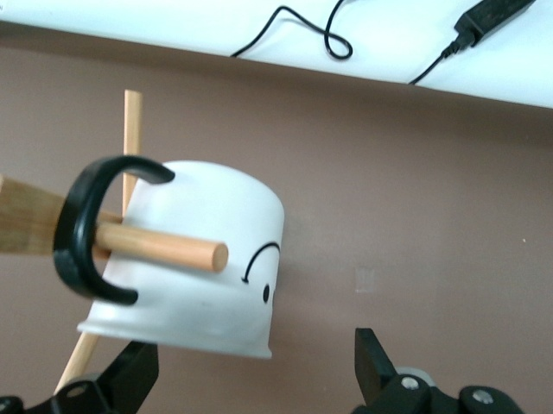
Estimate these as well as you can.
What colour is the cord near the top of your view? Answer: Black
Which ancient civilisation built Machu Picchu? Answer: Machu Picchu was built by the Inca.
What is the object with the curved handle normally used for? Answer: Drinking from
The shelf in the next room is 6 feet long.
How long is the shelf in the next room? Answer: The shelf in the next room is 6 feet long.
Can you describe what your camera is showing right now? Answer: A white mug with a black handle and a drawn face hangs on a wooden peg stand, with black gripper parts below and a black cable above.
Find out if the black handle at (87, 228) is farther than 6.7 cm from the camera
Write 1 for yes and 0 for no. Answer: 1
